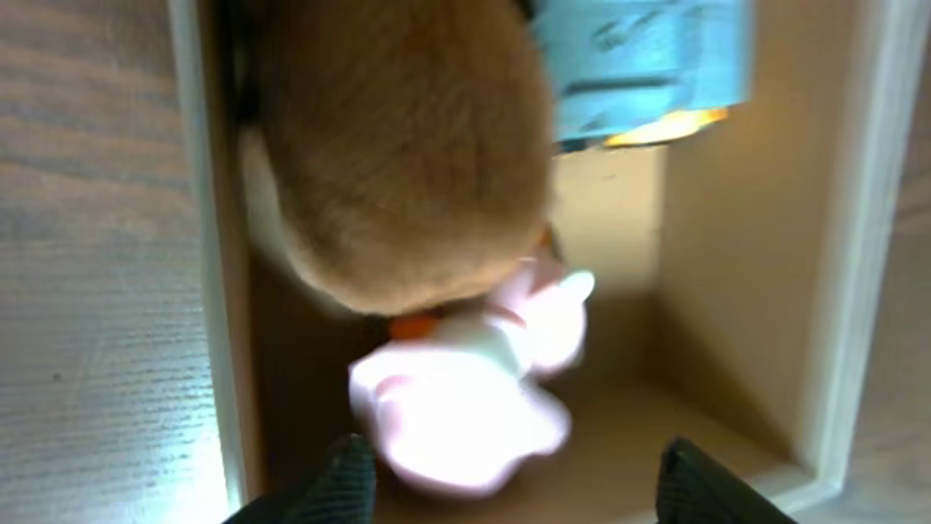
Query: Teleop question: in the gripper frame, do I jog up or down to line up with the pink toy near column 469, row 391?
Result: In the end effector's frame, pointing straight at the pink toy near column 469, row 391 requires the gripper to move down.
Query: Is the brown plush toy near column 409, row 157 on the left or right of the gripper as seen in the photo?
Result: I'd say left.
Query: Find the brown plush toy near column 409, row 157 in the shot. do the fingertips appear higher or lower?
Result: In the shot, the fingertips appear lower than the brown plush toy near column 409, row 157.
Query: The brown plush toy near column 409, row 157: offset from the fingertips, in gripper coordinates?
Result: It's 2.1 centimeters to the left, 4.6 centimeters up and 4.9 centimeters forward.
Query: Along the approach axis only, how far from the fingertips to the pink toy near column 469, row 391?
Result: About 5.1 centimeters, forward only.
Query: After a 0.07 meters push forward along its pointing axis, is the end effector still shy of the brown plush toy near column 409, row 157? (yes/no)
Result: No
